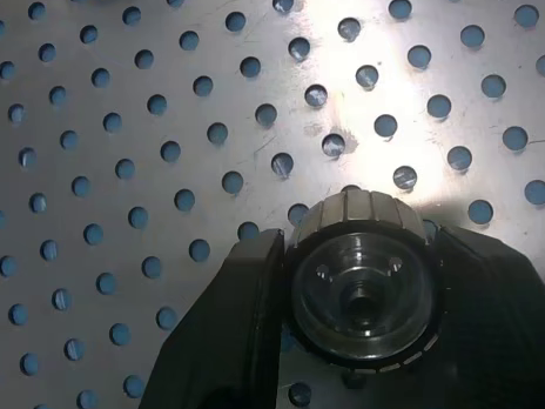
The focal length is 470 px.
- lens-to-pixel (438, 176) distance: 119 millimeters
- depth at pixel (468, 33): 123 millimeters
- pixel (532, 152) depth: 114 millimeters
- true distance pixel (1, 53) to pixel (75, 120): 38 millimeters
